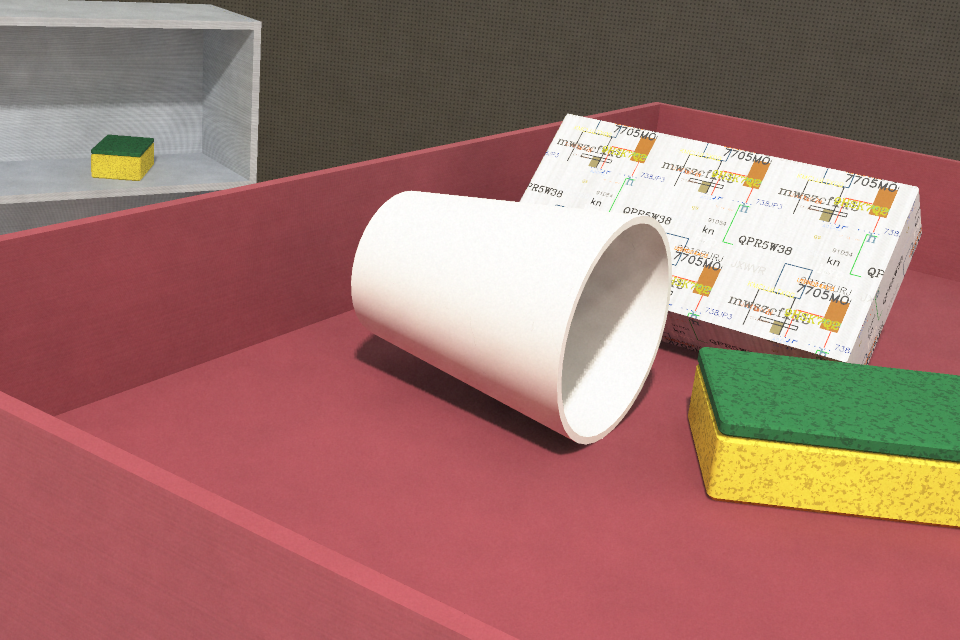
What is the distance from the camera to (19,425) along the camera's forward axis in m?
0.28

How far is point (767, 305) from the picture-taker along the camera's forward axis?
1.715 ft

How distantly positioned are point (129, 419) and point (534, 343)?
0.511ft

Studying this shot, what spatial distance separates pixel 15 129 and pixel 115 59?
0.18m

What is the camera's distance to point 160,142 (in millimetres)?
1833

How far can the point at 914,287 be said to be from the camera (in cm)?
70.6

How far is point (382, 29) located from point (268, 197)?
2.90 m

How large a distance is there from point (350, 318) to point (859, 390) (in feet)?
0.78

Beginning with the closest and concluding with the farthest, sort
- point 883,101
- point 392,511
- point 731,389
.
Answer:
point 392,511 < point 731,389 < point 883,101

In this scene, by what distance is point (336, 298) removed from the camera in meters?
0.56

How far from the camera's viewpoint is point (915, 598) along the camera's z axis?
377 mm

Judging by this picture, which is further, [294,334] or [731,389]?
[294,334]

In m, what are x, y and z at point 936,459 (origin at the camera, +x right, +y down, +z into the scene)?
(0.161, 0.049, 0.414)

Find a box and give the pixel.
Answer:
(747,237)

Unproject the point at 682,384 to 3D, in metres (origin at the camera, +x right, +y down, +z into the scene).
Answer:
(0.091, 0.029, 0.527)

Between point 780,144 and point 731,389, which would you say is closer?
point 731,389

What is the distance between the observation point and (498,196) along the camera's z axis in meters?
0.66

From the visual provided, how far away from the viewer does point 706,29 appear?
314.0 centimetres
